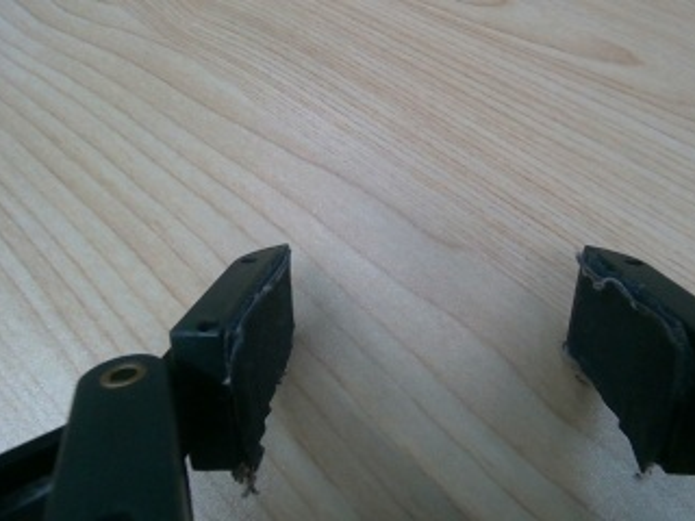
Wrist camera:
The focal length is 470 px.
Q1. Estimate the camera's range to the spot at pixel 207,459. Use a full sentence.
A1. From the viewpoint of this photo, the spot at pixel 207,459 is 6.9 centimetres away.

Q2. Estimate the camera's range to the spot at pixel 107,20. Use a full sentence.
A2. From the viewpoint of this photo, the spot at pixel 107,20 is 16.9 centimetres away.

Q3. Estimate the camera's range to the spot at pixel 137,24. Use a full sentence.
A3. From the viewpoint of this photo, the spot at pixel 137,24 is 16.8 centimetres away.

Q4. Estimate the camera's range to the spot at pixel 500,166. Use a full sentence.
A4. From the viewpoint of this photo, the spot at pixel 500,166 is 12.7 centimetres away.

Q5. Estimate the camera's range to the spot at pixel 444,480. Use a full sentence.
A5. From the viewpoint of this photo, the spot at pixel 444,480 is 9.1 centimetres away.

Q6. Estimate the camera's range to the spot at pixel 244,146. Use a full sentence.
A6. From the viewpoint of this photo, the spot at pixel 244,146 is 13.7 centimetres away.

